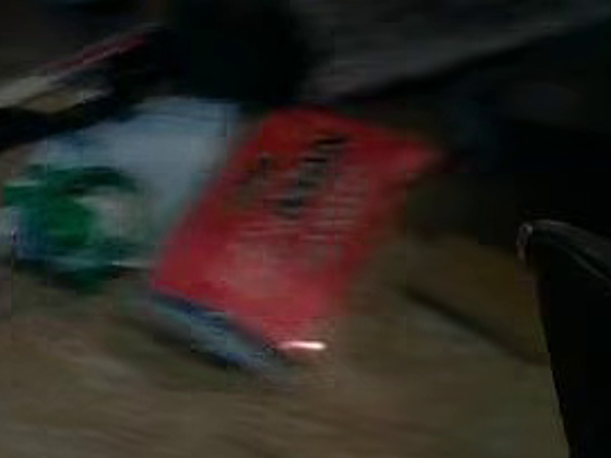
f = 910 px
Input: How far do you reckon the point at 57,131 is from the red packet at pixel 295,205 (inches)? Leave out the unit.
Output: 3.2
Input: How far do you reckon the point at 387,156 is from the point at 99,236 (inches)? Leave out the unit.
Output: 3.4
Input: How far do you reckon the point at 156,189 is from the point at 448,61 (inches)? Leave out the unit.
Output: 3.3
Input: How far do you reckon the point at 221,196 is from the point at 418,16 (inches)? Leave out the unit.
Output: 2.8
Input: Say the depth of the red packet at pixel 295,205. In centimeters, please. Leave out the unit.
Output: 24.6
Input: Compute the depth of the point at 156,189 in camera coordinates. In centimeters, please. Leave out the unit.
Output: 24.7
